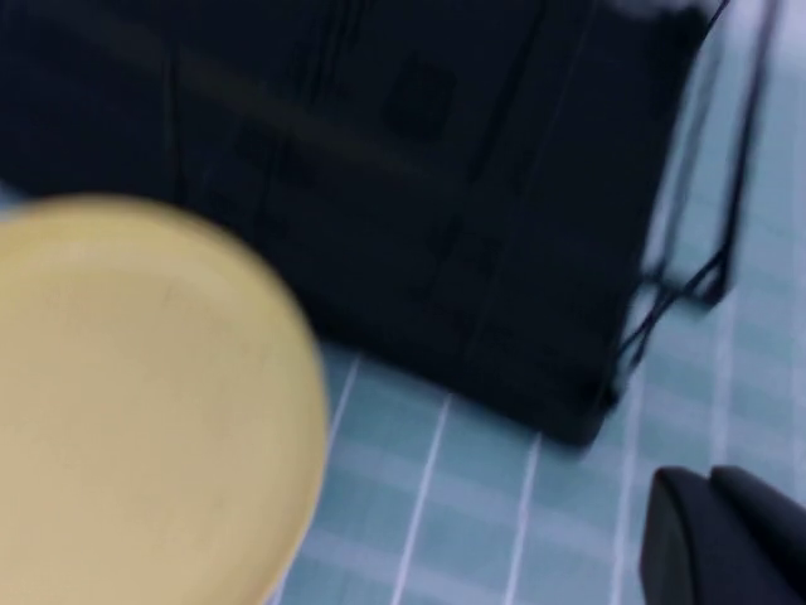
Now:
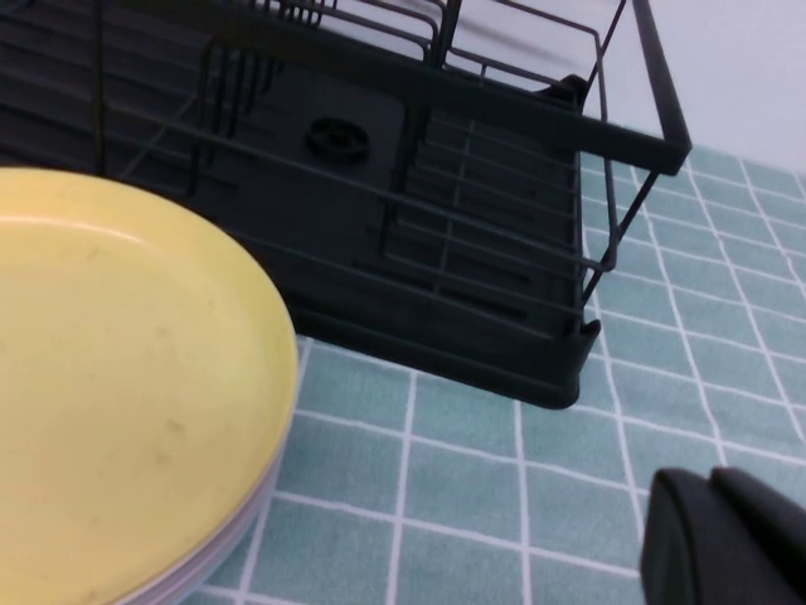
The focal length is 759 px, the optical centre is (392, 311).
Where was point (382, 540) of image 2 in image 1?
[384, 595]
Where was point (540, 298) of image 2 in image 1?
[580, 338]
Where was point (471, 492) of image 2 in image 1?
[472, 547]
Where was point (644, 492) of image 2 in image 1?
[629, 556]
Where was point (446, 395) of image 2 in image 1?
[467, 444]
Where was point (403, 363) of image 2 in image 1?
[434, 408]
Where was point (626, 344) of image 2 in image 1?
[655, 392]
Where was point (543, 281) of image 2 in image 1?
[587, 317]
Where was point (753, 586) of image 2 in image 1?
on the gripper
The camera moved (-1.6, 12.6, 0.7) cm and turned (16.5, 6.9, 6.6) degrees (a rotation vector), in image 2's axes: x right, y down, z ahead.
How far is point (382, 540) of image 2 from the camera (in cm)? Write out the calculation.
In image 1: (384, 595)
Lens distortion: small
With the camera's turn undone = (384, 595) rotated by (-16.5, -6.9, -6.6) degrees = (335, 891)
Parallax in y = 891 - 540 = 351 px
Pixels from centre = 891 - 311 = 580 px
Depth = (focal length × move down - pixels from centre × move ahead) / parallax = (759 × 12.6 - 580 × 0.7) / 351 = (9563.4 - 406) / 351 = 9157.4 / 351 = 26.1 cm
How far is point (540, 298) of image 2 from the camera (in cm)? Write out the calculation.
In image 1: (580, 338)
Lens distortion: small
With the camera's turn undone = (580, 338) rotated by (-16.5, -6.9, -6.6) degrees = (507, 544)
Parallax in y = 544 - 298 = 246 px
Pixels from centre = 544 - 311 = 233 px
Depth = (focal length × move down - pixels from centre × move ahead) / parallax = (759 × 12.6 - 233 × 0.7) / 246 = (9563.4 - 163.1) / 246 = 9400.3 / 246 = 38.2 cm
